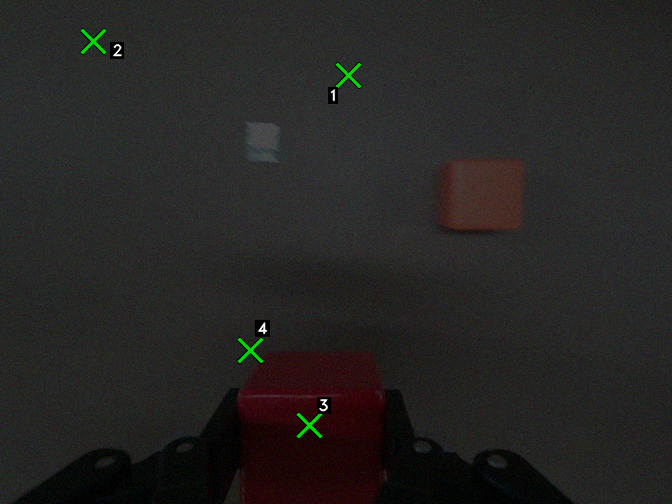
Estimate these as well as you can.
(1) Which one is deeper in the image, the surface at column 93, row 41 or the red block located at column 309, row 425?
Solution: The surface at column 93, row 41.
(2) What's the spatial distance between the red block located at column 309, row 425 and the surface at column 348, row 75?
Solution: Around 27.9 centimetres.
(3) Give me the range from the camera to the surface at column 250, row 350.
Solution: Around 35.9 centimetres.
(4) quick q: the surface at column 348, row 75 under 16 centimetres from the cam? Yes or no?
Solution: No.
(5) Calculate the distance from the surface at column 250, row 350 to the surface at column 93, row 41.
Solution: Around 28.9 centimetres.
